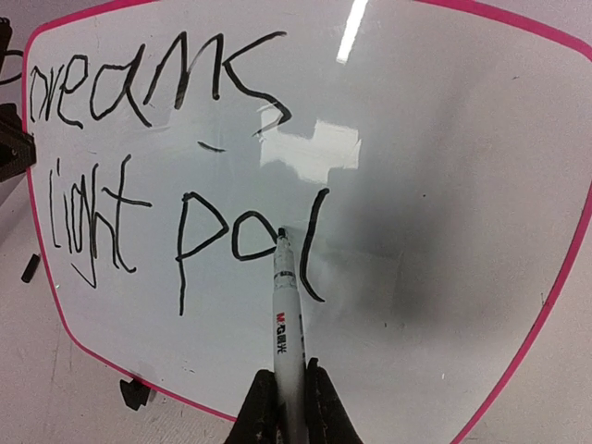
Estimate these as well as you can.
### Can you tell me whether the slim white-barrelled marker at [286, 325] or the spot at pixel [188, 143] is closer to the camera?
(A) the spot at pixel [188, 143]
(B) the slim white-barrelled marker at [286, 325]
B

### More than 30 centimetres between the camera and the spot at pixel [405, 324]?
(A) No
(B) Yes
A

